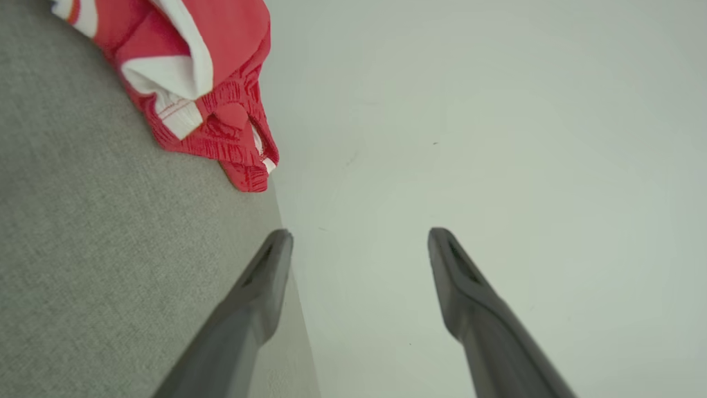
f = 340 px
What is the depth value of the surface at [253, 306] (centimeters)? Roughly 7.3 cm.
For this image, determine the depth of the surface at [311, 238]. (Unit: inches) Roughly 29.6 in.
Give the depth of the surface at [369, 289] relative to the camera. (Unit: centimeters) Roughly 81.4 cm.
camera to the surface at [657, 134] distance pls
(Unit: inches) Roughly 23.9 in.
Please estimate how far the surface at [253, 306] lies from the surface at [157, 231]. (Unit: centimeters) Roughly 12.8 cm.
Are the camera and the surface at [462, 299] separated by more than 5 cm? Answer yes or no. Yes.
